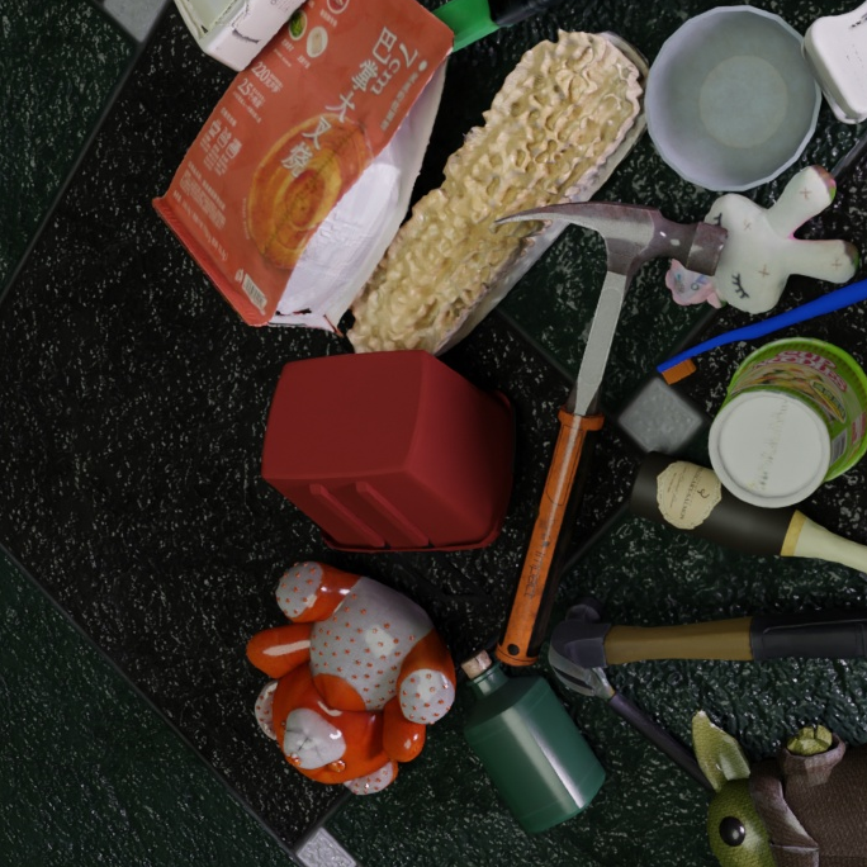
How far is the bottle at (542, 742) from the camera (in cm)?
85.6
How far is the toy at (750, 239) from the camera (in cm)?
72.6
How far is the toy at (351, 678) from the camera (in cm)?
88.8
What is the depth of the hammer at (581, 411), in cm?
74.8
